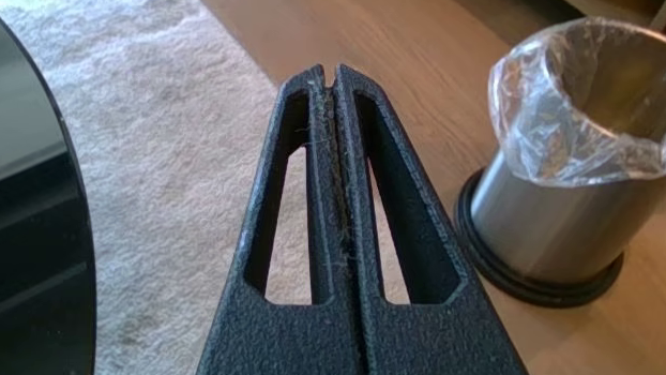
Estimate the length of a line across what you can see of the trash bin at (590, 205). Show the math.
Real size ≈ 36.5 cm
Endpoints: (563, 307), (638, 27)
Apparent size = √((638 - 563)² + (307 - 27)²) = 290 px
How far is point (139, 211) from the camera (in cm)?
96.9
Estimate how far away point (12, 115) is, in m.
0.46
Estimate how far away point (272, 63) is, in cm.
118.9
